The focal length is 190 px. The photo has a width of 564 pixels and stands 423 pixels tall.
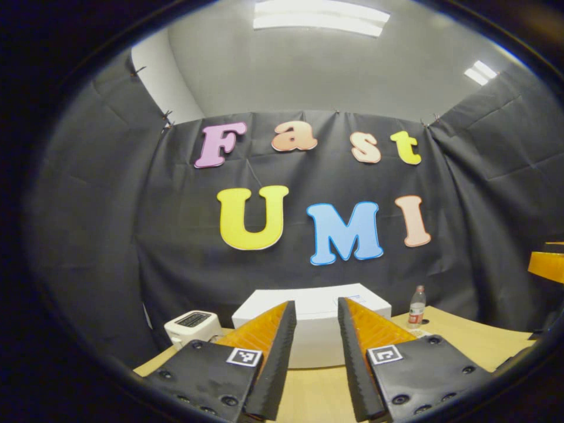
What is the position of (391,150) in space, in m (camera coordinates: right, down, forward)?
(0.669, -0.443, 0.974)

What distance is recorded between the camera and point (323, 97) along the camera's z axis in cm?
216.1

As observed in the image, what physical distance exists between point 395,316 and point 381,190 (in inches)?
30.32

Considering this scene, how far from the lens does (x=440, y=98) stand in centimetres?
151.6

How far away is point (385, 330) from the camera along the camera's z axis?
78 millimetres

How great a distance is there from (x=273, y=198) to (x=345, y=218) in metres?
0.360

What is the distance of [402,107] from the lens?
2.003 meters

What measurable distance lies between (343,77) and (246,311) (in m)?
2.769

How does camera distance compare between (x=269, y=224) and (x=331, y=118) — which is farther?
(x=331, y=118)

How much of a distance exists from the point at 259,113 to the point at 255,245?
0.980 m

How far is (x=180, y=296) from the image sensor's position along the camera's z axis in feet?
2.503

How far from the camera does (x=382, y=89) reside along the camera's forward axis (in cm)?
177.8

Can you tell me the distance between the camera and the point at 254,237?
840 mm

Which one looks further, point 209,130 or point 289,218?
point 209,130

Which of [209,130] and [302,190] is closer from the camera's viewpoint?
[302,190]

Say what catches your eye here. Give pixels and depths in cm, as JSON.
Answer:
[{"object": "white toaster", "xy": [192, 326], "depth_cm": 47.7}, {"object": "white microwave oven", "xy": [312, 343], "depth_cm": 37.3}]

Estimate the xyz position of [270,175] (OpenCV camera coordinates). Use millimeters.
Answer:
(-62, -208, 944)

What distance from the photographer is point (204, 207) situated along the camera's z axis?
0.890 metres
